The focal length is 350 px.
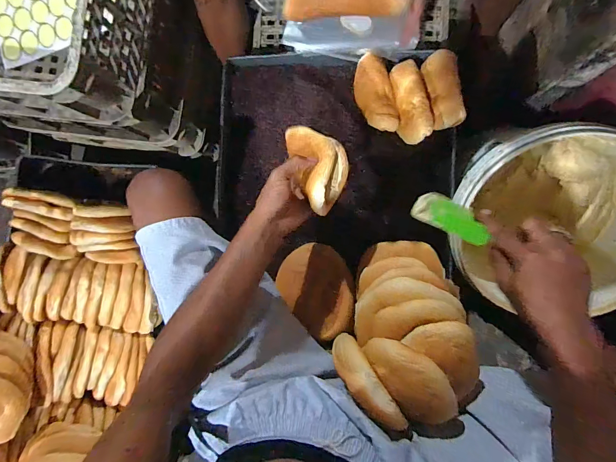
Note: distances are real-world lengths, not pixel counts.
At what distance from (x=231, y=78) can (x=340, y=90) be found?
0.24 meters

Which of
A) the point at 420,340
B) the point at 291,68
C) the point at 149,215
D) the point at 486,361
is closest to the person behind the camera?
the point at 420,340

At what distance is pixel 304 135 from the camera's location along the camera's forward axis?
20.38 inches

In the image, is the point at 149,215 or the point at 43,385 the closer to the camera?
the point at 149,215

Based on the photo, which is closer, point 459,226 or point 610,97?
point 459,226

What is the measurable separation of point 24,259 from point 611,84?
1199 millimetres

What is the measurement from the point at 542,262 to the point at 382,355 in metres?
0.21

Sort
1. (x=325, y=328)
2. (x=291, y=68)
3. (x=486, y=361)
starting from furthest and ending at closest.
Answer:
1. (x=486, y=361)
2. (x=291, y=68)
3. (x=325, y=328)

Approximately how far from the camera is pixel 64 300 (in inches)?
29.36

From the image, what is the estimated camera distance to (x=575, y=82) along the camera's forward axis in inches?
25.30

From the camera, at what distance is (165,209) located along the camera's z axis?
0.51 m

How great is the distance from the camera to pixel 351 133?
67.1cm

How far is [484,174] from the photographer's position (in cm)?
53.5

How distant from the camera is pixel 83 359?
0.75 meters

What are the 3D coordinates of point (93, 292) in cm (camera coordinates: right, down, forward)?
(-46.3, 13.3, 75.0)

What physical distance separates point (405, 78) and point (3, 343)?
38.16 inches

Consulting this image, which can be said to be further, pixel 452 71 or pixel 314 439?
pixel 452 71

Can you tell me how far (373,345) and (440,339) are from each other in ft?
0.27

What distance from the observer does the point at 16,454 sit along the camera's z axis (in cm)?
68.8

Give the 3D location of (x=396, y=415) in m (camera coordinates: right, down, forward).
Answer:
(0.111, 0.232, 0.437)

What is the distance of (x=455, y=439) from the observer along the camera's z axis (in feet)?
1.53

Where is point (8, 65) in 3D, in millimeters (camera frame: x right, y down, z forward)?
(-518, -286, 600)

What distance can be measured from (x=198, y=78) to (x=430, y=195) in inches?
24.23
